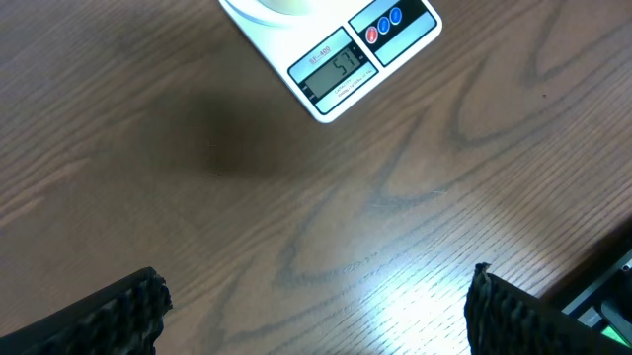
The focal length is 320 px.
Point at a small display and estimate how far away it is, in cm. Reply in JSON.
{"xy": [343, 64], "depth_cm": 29.7}
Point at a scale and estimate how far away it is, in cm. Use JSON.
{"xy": [334, 47], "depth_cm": 29.7}
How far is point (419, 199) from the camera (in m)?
0.302
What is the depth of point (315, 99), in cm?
29.7
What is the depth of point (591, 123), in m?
0.301
